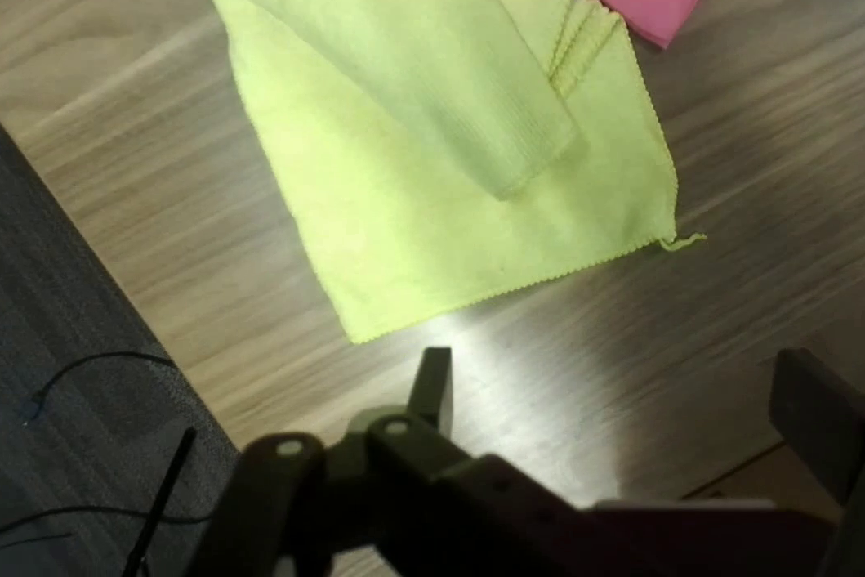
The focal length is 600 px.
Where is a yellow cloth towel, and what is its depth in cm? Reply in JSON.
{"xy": [424, 247], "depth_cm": 25.9}
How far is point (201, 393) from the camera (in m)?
0.28
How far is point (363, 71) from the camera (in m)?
0.22
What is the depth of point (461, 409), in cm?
28.2
